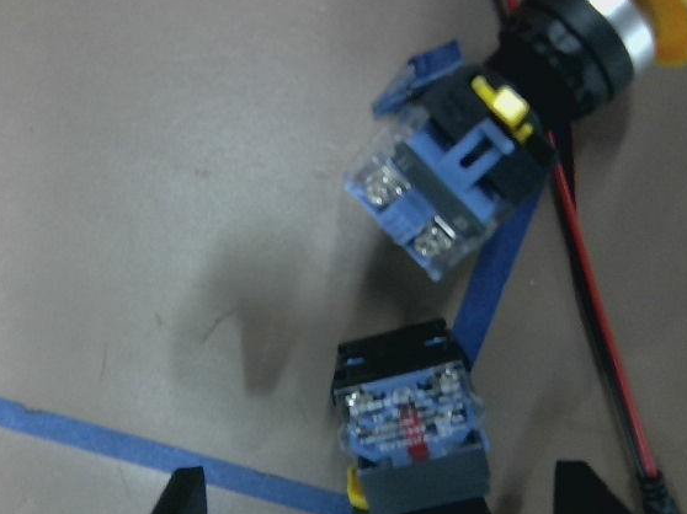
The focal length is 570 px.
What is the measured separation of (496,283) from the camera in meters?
0.16

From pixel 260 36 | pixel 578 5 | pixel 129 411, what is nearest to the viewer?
pixel 578 5

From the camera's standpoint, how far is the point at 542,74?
0.12 m

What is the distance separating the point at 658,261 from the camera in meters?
0.16

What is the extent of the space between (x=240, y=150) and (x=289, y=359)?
62mm

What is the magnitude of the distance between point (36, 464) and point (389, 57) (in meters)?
0.16

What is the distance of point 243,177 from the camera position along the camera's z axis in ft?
0.51

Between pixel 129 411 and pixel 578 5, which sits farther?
pixel 129 411

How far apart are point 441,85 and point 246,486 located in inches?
5.27

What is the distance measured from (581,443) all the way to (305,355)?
0.293 feet

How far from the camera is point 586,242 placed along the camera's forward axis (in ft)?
0.53

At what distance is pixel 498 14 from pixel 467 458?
11.2 centimetres

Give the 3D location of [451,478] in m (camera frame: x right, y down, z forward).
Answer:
(0.027, 0.057, 0.144)

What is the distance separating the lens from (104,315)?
16.5 cm

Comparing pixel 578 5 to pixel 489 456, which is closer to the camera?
pixel 578 5

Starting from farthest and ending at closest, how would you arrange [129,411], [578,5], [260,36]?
[129,411]
[260,36]
[578,5]

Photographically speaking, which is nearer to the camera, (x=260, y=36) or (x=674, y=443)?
(x=260, y=36)

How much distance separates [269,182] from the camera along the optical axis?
15.6 centimetres

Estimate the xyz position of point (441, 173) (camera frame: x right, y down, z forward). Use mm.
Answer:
(20, -17, 120)

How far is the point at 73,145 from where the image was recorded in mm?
153

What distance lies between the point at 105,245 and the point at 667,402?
172 mm

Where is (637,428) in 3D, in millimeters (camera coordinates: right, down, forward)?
(88, 51, 171)

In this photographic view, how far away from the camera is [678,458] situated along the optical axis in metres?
0.18
